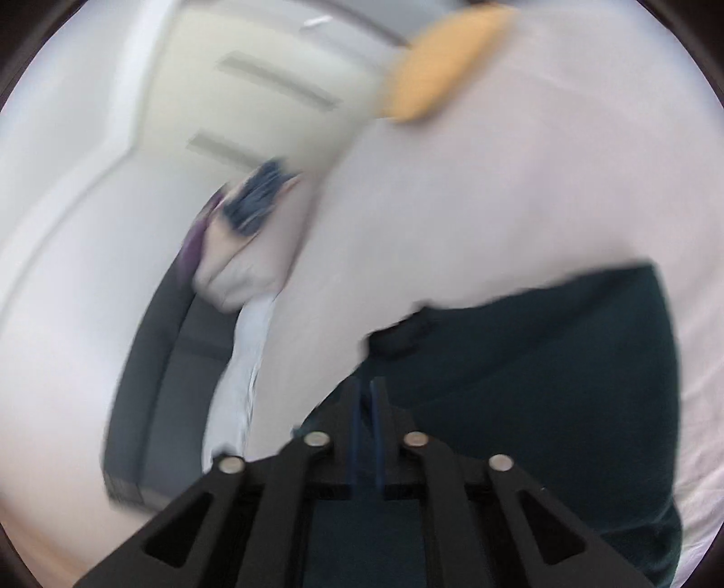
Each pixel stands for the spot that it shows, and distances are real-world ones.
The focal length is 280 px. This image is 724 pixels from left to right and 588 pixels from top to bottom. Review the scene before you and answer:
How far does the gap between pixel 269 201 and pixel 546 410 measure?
1.28 m

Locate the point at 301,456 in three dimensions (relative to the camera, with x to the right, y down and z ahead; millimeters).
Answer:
(-18, 41, 70)

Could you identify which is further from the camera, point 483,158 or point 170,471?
point 170,471

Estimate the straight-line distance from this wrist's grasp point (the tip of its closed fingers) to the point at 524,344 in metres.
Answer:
0.12

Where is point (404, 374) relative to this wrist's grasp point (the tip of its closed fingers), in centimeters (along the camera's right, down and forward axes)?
(3.9, 3.0, 15.7)

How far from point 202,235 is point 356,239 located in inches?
34.67

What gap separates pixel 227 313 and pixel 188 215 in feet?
3.79

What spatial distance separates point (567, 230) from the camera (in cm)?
18.2

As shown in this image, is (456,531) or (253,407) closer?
(456,531)

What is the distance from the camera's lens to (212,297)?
4.849ft

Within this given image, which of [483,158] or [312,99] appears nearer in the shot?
[483,158]

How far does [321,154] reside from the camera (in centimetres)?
212.6

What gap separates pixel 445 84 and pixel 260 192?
3.185 ft

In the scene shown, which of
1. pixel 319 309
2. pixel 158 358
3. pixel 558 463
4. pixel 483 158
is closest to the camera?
pixel 558 463

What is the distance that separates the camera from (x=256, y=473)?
66 mm

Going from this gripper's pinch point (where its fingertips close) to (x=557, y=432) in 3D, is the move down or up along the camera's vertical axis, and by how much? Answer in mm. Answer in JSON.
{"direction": "down", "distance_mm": 37}

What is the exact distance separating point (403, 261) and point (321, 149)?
2.19 m

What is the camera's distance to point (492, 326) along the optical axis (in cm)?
21.3

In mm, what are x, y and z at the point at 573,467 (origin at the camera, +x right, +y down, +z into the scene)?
(119, 90, 108)

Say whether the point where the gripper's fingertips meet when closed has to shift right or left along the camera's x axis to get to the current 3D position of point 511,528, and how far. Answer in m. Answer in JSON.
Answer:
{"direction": "right", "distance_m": 0.032}

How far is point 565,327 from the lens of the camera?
150 mm

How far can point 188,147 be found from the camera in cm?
184.9

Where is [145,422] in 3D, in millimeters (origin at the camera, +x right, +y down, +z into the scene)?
(-1115, 560, 991)

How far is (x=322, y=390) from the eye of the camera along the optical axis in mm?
468

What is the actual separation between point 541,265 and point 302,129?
7.753ft

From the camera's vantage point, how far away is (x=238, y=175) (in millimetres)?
2204

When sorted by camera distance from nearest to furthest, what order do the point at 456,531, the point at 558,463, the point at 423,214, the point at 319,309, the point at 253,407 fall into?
the point at 456,531
the point at 558,463
the point at 423,214
the point at 319,309
the point at 253,407
